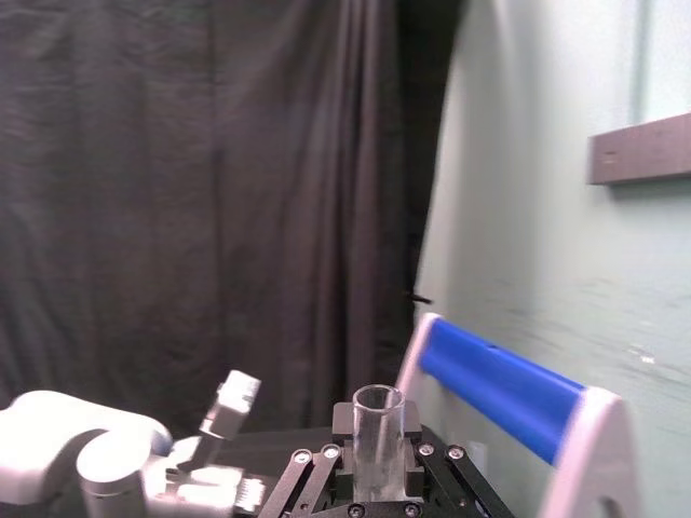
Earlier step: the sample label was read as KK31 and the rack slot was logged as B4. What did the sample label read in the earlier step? KK31
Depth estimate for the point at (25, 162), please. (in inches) The depth of the point at (25, 162) is 46.8 inches.
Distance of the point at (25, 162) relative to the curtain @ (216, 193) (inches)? The point at (25, 162) lies at a distance from the curtain @ (216, 193) of about 21.3 inches.
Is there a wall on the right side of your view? Yes, there is a pale wall on the right.
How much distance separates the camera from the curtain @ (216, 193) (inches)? The camera is separated from the curtain @ (216, 193) by 47.9 inches.
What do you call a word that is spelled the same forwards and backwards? A word spelled the same forwards and backwards is called a palindrome.
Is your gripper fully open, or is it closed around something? Closed around something
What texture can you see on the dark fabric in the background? The dark fabric has vertical folds and creases.
